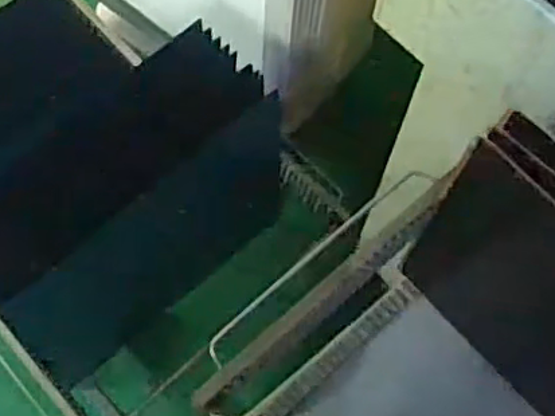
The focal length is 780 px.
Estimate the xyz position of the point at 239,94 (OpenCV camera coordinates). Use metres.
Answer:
(-0.068, -0.204, 1.388)

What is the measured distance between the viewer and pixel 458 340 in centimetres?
105.6

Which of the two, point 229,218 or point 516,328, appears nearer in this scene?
point 516,328

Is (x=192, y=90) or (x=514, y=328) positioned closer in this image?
(x=514, y=328)

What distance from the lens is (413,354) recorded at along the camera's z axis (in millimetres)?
1058

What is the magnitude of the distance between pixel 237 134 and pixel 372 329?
1.640ft

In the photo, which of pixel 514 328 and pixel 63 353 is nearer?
pixel 514 328

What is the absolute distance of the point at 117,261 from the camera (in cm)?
150.6

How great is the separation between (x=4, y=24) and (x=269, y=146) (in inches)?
24.91

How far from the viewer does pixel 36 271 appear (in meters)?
1.537

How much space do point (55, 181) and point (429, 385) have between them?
2.806 ft

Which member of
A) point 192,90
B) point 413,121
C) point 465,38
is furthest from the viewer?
point 192,90

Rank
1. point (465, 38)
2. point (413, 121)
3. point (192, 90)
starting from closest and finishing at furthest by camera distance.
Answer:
point (465, 38) < point (413, 121) < point (192, 90)

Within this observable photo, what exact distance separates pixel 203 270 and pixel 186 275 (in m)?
0.035

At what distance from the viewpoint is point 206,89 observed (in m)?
1.407

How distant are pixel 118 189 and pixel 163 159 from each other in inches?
4.43

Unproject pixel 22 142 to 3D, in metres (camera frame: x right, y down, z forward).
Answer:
(-0.519, -0.132, 1.548)

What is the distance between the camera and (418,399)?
1046 millimetres

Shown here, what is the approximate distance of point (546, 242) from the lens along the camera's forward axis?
0.975 metres

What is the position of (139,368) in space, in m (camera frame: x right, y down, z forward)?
(-0.268, 0.309, 1.508)

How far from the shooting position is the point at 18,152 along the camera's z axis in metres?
1.550

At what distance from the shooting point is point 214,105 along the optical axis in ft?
4.631

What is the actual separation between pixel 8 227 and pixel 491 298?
3.109 feet
